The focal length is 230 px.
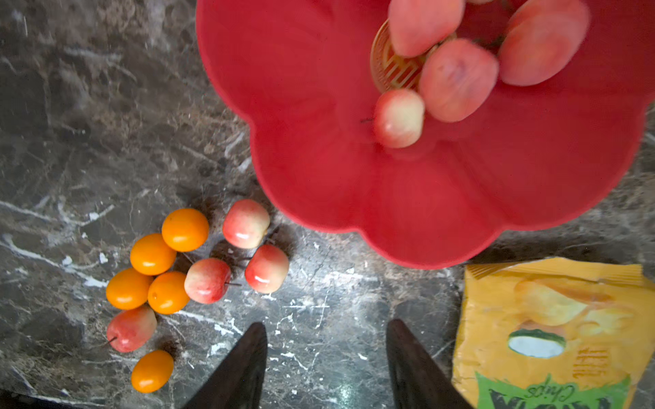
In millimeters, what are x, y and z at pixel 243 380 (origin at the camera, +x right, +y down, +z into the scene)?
(-26, 51, 71)

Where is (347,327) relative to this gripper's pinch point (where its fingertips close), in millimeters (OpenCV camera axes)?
(19, 59, 123)

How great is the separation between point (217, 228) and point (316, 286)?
10.2 cm

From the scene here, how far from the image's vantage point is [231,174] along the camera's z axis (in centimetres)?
19.4

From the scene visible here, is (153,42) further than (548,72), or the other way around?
(153,42)

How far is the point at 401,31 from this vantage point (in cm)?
13.8

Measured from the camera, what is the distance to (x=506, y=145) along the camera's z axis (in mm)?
159

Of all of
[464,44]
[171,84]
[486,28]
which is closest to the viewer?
[464,44]

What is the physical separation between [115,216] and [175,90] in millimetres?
124

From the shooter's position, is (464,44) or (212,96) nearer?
(464,44)

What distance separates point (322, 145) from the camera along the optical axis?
6.56 inches

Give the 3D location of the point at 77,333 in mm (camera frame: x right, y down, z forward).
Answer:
(-266, 130, 244)

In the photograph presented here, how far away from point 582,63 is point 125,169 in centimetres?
33.8

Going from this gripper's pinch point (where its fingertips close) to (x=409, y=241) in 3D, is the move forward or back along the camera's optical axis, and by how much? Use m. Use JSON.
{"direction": "forward", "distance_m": 0.054}

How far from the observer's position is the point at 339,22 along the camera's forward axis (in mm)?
162

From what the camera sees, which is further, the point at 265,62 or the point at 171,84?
the point at 171,84

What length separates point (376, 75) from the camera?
0.169 meters

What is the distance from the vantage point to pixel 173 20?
17.2cm

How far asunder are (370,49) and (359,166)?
78mm

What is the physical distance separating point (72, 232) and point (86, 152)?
7.6 cm

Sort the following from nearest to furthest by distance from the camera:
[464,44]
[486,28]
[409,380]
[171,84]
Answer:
1. [409,380]
2. [464,44]
3. [486,28]
4. [171,84]

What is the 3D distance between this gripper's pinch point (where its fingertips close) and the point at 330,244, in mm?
108

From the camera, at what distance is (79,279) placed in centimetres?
22.8

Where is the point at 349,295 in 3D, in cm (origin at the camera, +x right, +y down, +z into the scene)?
(2.1, 7.9, 21.1)

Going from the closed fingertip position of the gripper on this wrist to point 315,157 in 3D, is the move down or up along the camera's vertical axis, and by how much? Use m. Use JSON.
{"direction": "up", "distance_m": 0.081}

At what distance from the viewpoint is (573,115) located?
13.8 cm

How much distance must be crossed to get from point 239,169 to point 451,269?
0.650 ft
